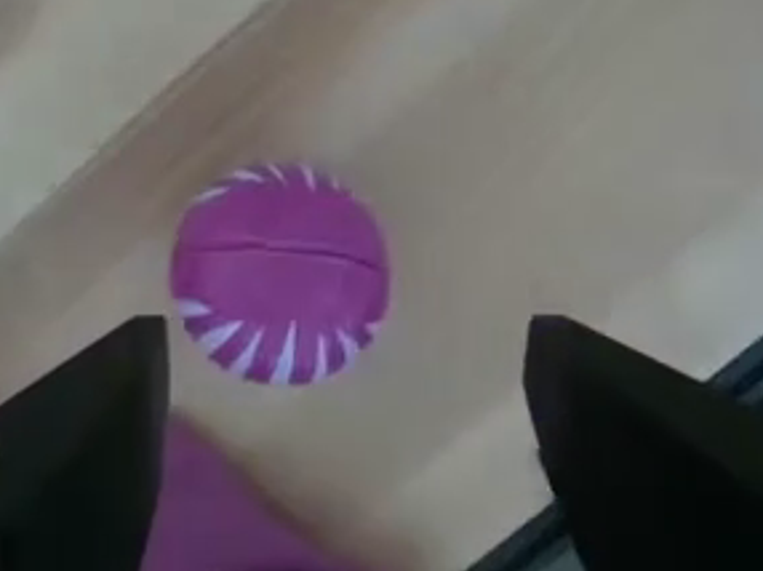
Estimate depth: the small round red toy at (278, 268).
7.9 inches
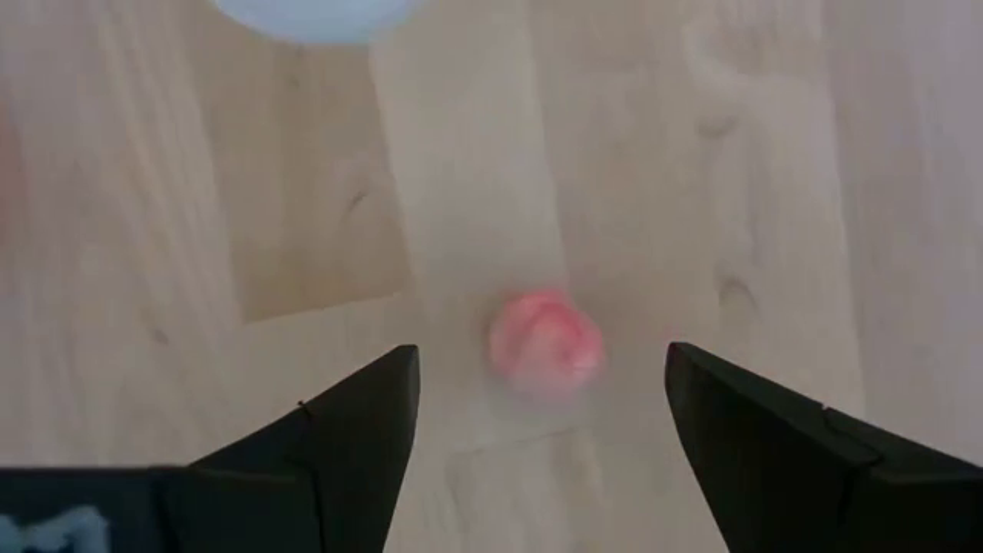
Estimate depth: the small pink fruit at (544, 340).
5.3 inches
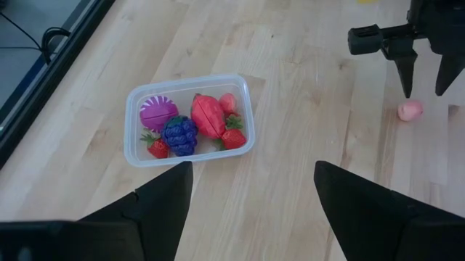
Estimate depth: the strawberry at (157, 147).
12.9 inches
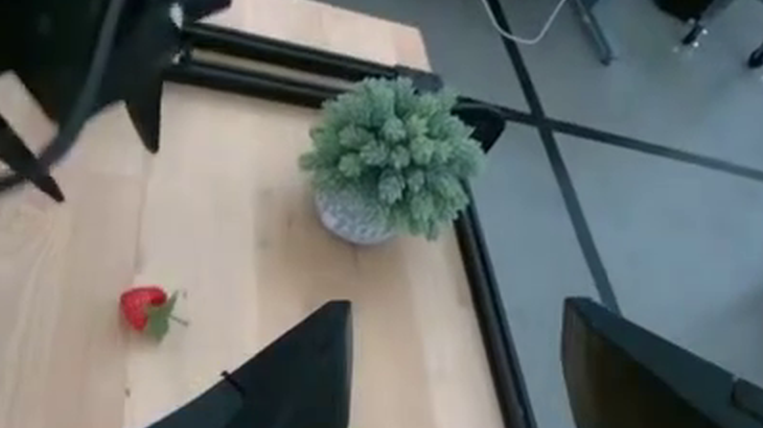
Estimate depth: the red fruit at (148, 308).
17.0 inches
